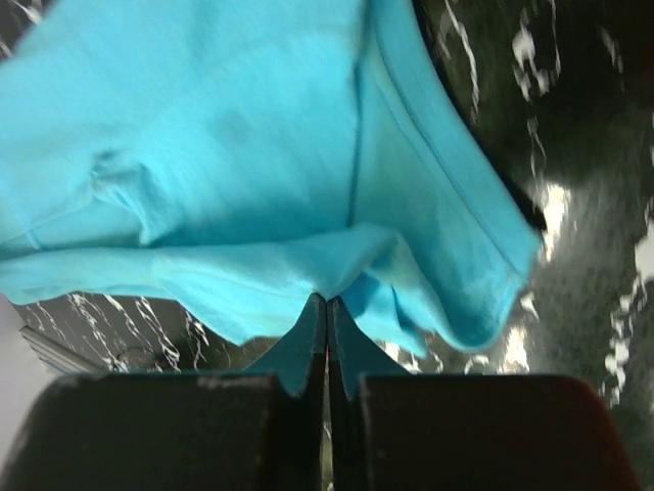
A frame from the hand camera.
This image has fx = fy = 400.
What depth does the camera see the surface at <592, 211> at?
~14.3 cm.
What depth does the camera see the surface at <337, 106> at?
~16.4 cm.
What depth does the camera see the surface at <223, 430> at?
~3.1 cm.
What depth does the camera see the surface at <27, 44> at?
~23.4 cm.
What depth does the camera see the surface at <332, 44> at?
~14.7 cm.
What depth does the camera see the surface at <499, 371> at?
~20.7 cm.
